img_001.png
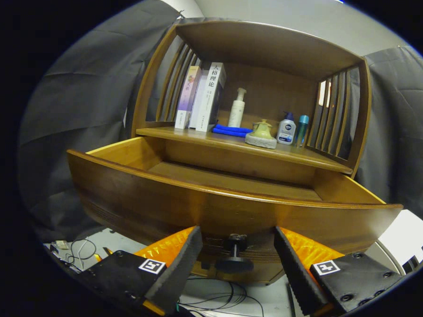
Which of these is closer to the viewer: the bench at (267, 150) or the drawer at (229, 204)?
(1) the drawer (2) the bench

1

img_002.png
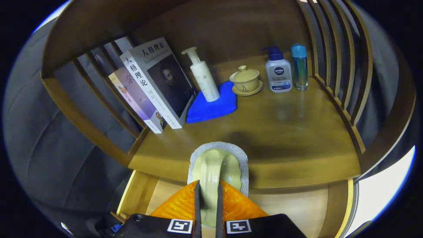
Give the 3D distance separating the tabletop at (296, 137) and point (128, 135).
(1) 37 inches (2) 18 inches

1

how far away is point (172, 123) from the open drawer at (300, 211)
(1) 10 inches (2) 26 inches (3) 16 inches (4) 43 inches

3

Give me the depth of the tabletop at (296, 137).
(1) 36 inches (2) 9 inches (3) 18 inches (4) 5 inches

2

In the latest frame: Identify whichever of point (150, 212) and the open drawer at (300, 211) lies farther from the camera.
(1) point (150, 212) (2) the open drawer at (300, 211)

1

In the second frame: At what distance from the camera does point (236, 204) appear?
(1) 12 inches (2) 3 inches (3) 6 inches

2

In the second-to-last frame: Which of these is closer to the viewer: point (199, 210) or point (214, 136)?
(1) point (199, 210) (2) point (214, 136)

1

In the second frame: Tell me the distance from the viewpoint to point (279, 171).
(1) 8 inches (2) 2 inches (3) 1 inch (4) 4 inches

1

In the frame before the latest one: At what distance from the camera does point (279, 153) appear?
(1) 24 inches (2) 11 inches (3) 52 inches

2

